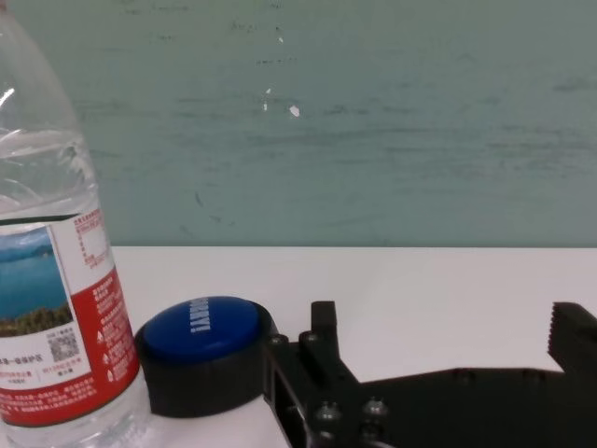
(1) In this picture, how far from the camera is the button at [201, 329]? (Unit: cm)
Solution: 30.4 cm
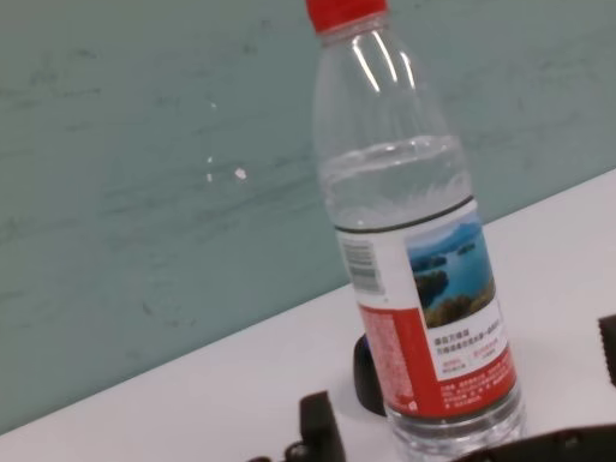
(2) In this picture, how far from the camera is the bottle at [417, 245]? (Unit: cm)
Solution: 29.2 cm
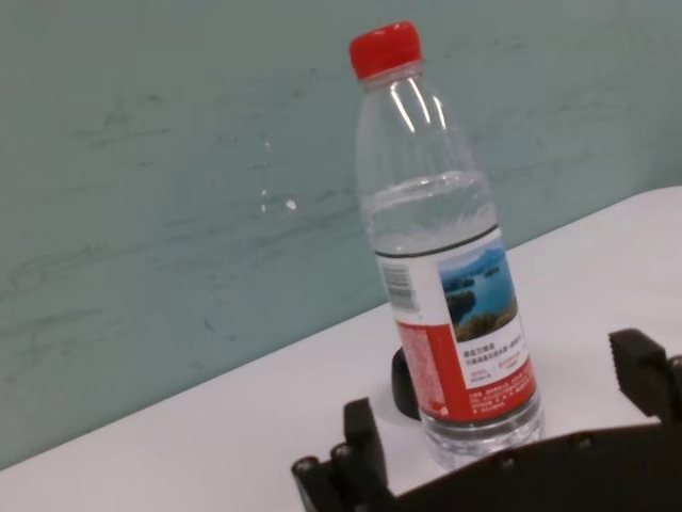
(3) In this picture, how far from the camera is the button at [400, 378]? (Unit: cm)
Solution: 40.9 cm
